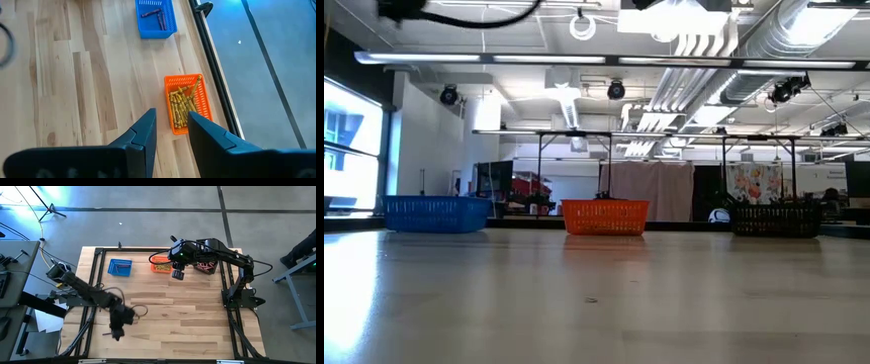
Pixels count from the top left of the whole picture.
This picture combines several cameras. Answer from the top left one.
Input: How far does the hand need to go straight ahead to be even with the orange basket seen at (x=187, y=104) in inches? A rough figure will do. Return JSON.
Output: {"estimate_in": 13}
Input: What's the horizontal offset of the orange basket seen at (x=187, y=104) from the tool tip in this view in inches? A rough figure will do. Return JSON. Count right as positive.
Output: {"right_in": 3}
